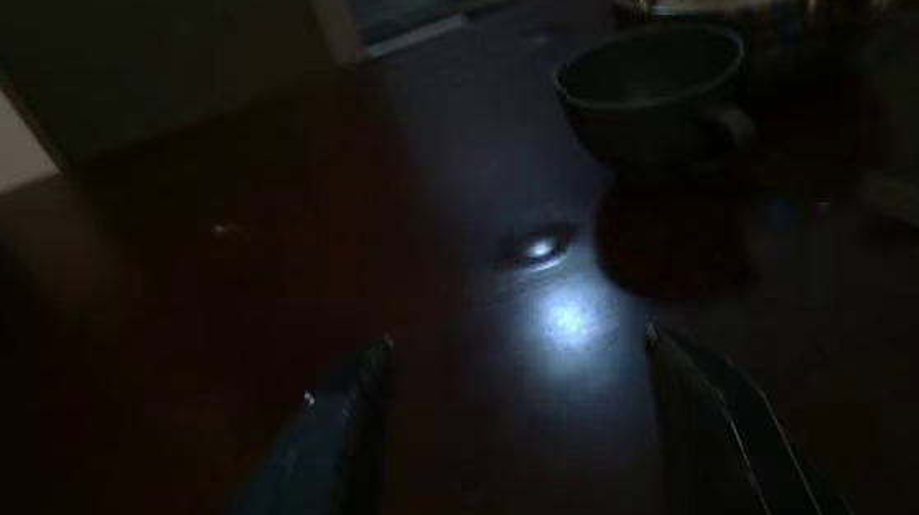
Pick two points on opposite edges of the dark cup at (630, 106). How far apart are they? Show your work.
Physical size ≈ 8.5 cm
Edge pixels: (567, 114), (739, 94)
Size in the image = √((739 - 567)² + (114 - 94)²) = 173 px
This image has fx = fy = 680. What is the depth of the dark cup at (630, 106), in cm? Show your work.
Distance = focal length · physical size / size in the image = 680 · 8.5 / 173 = 33.4 cm
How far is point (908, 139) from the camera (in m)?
0.336
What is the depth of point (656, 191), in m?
0.359
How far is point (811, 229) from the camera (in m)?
0.302
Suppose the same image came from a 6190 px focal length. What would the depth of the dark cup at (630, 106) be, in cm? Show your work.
Distance = focal length · physical size / size in the image = 6190 · 8.5 / 173 = 304.1 cm
